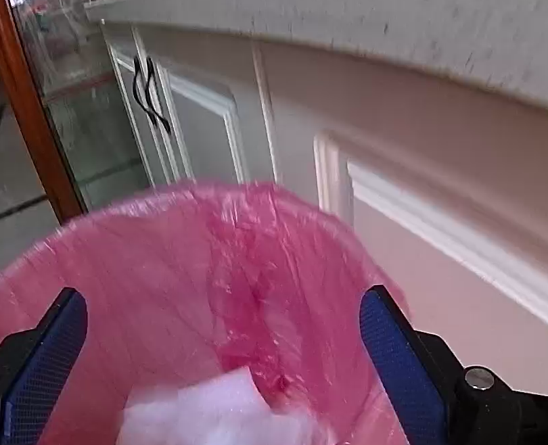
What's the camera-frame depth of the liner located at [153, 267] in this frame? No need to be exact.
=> 30 cm
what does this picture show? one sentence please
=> a gripper is held over an open container lined with a pink plastic bag, with something white and blurry down inside it.
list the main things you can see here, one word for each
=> bag, gripper, cabinets, countertop, handles, door
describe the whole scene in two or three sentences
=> a pink plastic bag lines an open bin beside a row of pale panelled cabinets with a speckled counter on top. two dark gripper fingers with blue inner faces reach in from the bottom corners, and there's something white and blurry between them. in the back left there's a brown wooden frame with glass and a pair of dark cabinet handles.
